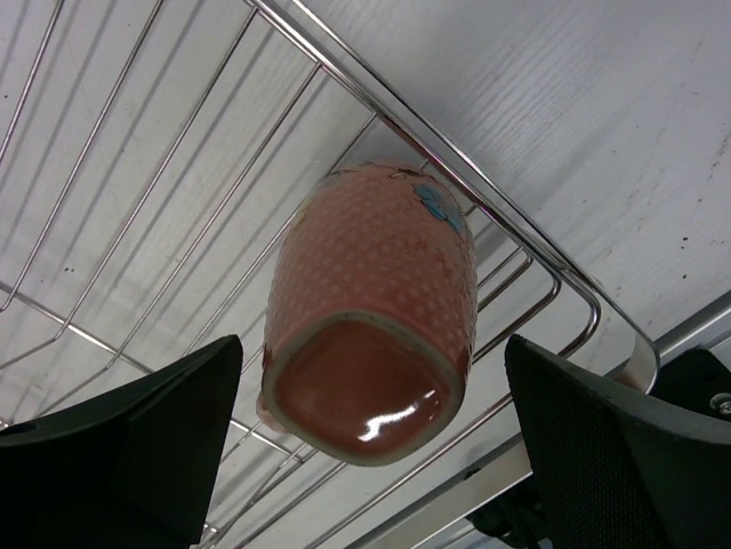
For this image, determine the depth of the spot at 677,46.
(A) 5 cm
(B) 19 cm
(C) 38 cm
(D) 10 cm
Answer: B
Give me the depth of the spot at 252,132.
(A) 47 cm
(B) 101 cm
(C) 10 cm
(D) 22 cm
Answer: D
I want to know how far the spot at 191,104 is from the spot at 501,97.
(A) 15 cm
(B) 7 cm
(C) 10 cm
(D) 5 cm
Answer: A
what depth is the spot at 501,97 at
(A) 20 cm
(B) 10 cm
Answer: A
What's the straight distance from the spot at 361,259 over to the spot at 252,132?
(A) 25 cm
(B) 13 cm
Answer: B
